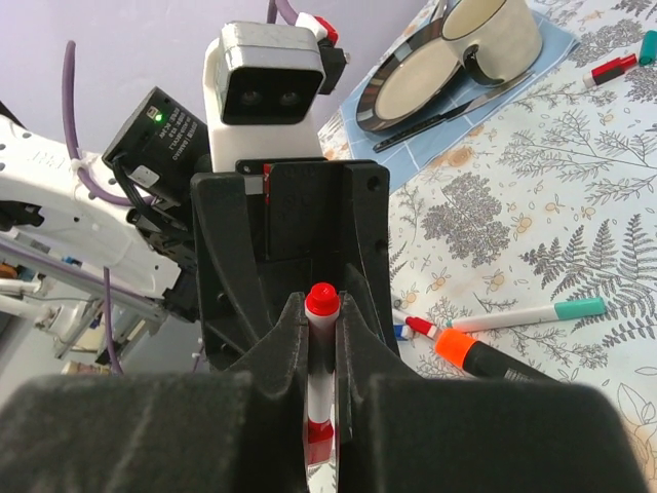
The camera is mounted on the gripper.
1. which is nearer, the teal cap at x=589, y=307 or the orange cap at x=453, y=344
The teal cap
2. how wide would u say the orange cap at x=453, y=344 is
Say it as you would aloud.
Three centimetres
